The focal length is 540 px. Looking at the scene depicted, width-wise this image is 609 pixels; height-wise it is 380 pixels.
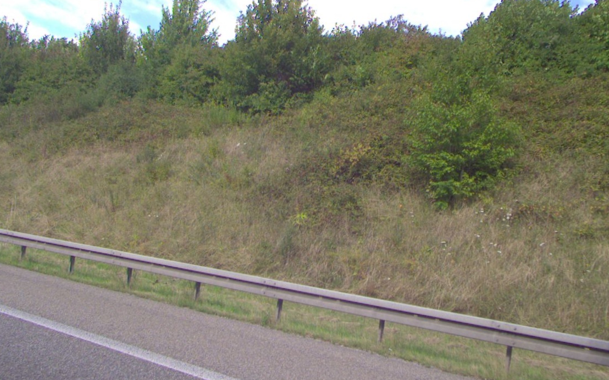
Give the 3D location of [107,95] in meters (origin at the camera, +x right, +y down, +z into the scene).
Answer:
(-12.08, -5.55, 33.80)

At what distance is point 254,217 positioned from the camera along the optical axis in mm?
17072

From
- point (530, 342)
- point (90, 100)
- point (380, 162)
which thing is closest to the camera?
point (530, 342)

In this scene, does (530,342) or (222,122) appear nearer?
(530,342)

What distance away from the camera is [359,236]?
1495 cm

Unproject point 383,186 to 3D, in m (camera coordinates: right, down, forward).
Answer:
(2.51, -0.07, 17.22)

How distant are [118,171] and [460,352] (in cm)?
1735

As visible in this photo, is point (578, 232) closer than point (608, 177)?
Yes

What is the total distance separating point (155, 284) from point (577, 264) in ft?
33.7

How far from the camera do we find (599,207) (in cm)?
1420

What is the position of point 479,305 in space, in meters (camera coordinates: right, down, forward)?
(3.66, 2.33, 11.19)

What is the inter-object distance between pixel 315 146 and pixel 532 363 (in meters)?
11.7

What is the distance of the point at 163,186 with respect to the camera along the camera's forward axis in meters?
20.8

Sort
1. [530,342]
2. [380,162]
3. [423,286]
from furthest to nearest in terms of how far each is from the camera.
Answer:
[380,162] → [423,286] → [530,342]

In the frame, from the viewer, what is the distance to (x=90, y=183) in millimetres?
22593

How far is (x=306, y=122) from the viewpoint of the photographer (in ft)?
79.7

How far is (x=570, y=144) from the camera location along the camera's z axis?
55.9ft

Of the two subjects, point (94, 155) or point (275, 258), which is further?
point (94, 155)

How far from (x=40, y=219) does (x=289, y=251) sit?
10289mm

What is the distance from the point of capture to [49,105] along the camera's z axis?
103 feet

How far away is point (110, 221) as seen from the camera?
18.4 m

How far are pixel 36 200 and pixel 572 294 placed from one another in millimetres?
19414

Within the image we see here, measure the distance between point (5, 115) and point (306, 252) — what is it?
2768 cm
